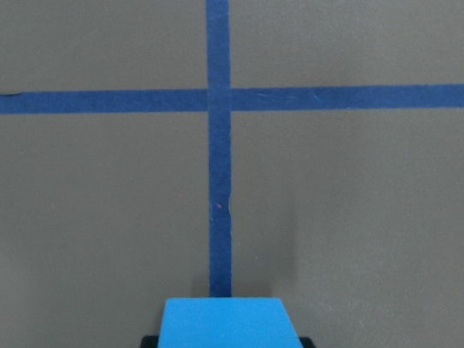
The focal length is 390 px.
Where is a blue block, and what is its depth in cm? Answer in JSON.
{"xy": [196, 322], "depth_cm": 14.0}
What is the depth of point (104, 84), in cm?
17.7
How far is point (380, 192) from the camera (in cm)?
17.1
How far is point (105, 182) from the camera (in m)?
0.18
